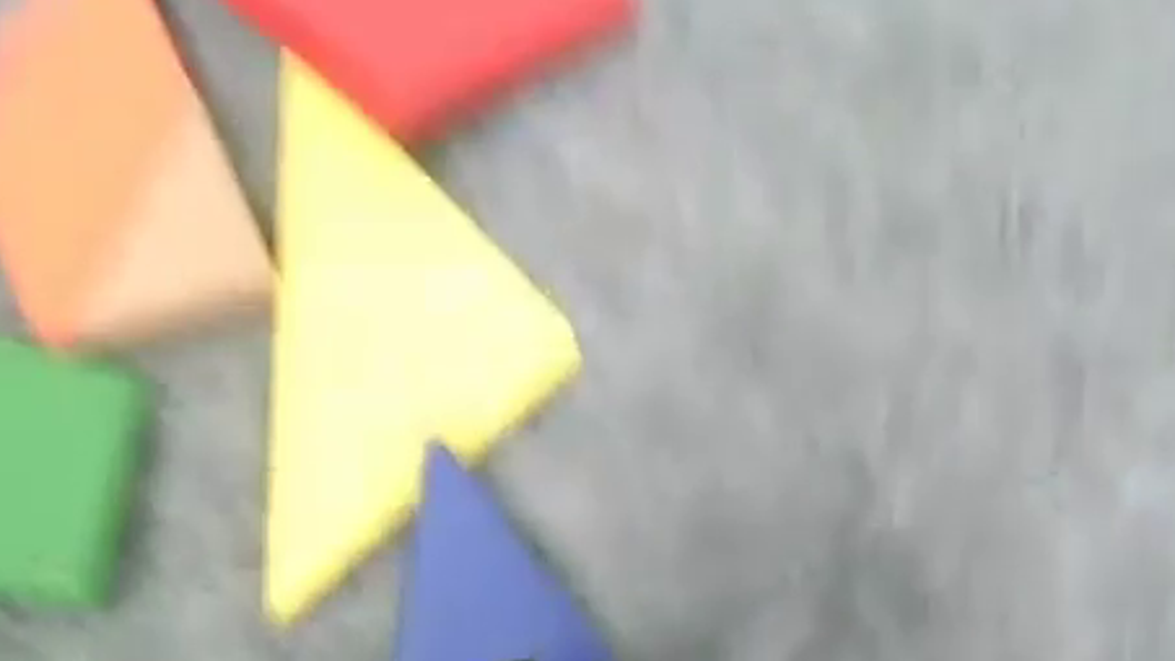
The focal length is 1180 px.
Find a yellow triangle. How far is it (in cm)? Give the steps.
Location: (413, 338)
Opposite edges: (275, 337), (578, 348)
Size in pixels = sqrt((578 - 275)**2 + (348 - 337)**2) = 303 px
Actual size ~ 4.8 cm
Distance = focal length * actual size / size in pixels = 1180 * 4.8 / 303 = 18.7 cm
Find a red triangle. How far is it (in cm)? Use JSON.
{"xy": [418, 19], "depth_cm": 20.3}
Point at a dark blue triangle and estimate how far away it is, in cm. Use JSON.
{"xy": [483, 605], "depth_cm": 17.3}
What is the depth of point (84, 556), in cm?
15.9
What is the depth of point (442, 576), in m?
0.17
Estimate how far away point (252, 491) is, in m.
0.18
